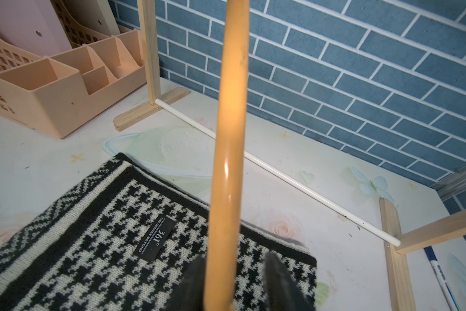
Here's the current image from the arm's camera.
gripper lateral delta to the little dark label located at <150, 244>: 4.3 inches left.
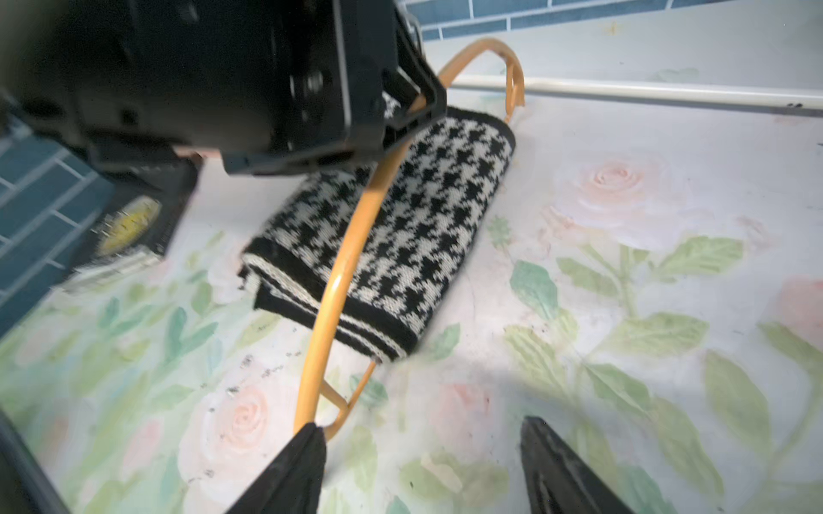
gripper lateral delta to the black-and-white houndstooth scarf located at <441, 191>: 0.8 inches right.
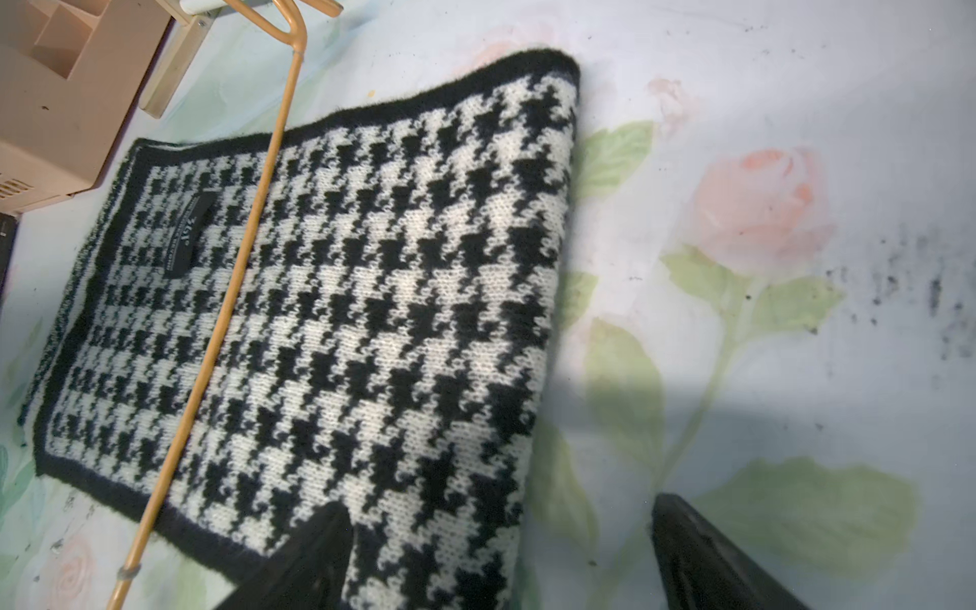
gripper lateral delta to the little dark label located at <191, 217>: 7.6 inches left.
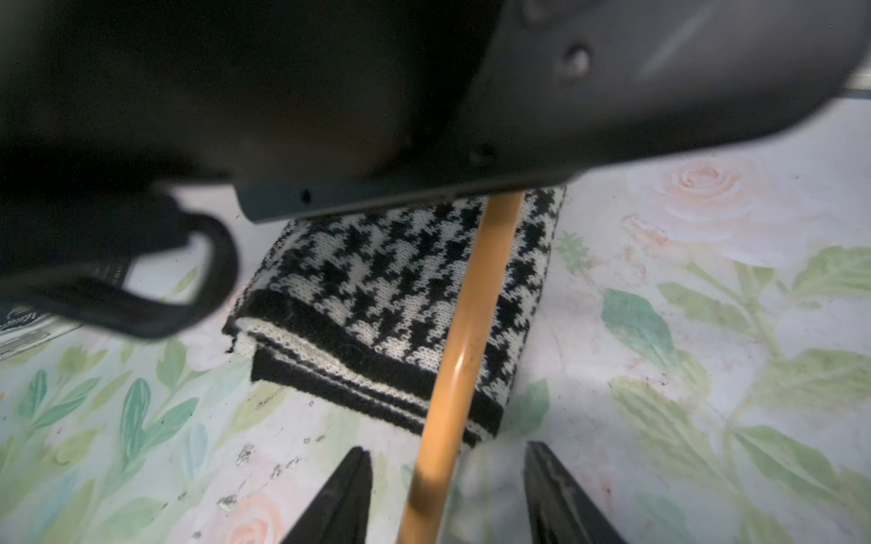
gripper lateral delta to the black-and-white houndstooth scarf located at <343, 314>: 1.8 inches left.
